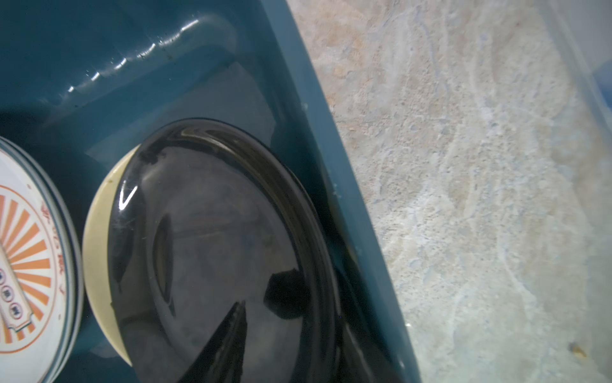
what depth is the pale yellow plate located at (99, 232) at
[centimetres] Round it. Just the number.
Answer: 13
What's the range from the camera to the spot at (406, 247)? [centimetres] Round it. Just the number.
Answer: 14
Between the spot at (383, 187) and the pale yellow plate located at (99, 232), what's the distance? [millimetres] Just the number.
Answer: 182
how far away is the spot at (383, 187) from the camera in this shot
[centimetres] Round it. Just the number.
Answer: 14
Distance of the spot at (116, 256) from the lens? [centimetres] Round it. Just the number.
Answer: 13
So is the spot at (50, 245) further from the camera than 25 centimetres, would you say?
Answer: Nope
